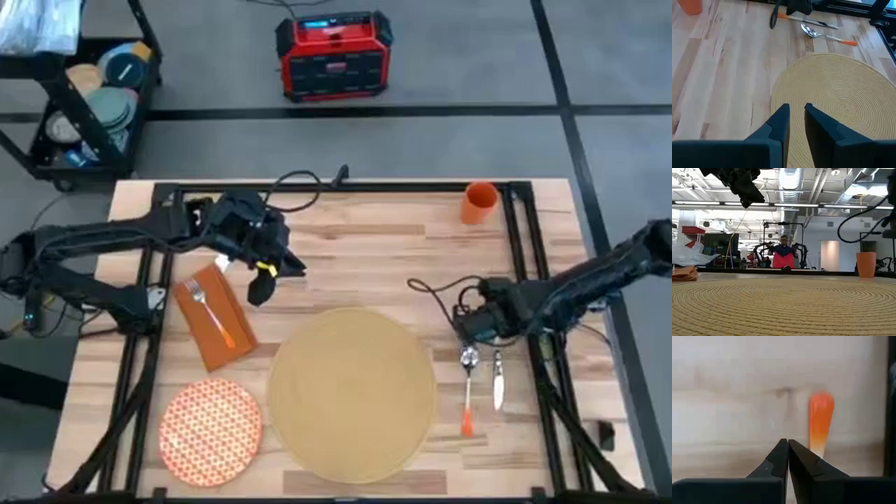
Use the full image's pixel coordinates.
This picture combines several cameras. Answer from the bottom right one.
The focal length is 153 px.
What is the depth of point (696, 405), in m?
0.138
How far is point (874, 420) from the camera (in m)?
0.144
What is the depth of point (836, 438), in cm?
14.5
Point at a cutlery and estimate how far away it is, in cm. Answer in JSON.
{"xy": [821, 422], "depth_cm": 14.1}
